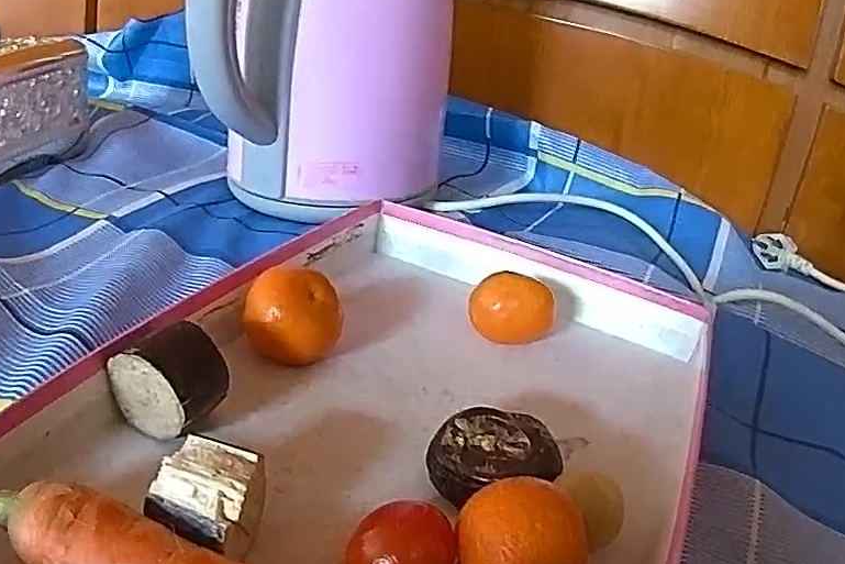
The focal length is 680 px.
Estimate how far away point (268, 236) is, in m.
0.373
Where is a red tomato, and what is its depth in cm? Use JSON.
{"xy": [400, 551], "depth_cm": 16.8}
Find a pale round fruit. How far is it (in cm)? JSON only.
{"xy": [601, 507], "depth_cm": 19.7}
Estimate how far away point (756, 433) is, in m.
0.298
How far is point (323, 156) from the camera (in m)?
0.377
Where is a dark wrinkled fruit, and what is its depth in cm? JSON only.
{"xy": [493, 455], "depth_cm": 20.9}
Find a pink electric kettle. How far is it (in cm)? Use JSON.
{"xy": [337, 26], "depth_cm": 33.8}
